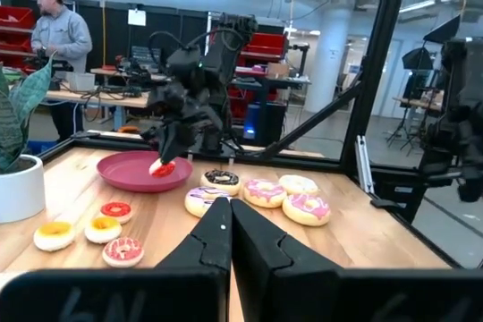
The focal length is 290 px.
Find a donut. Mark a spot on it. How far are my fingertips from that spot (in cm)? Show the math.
Where the fingertips would meet: at (230, 214), depth: about 11.0 cm
Donut: at (122, 254), depth: about 35.1 cm
Ahead = object depth - fingertip depth = 35.1 - 11.0 = 24.1 cm
Right of the fingertips: about -10.8 cm
Down from the fingertips: about 9.1 cm
Straight-line distance = sqrt(ahead^2 + right^2 + down^2) = sqrt(24.1^2 + (-10.8)^2 + 9.1^2) = 27.9 cm
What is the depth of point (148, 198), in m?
0.529
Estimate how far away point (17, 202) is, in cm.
41.5
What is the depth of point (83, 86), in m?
2.147
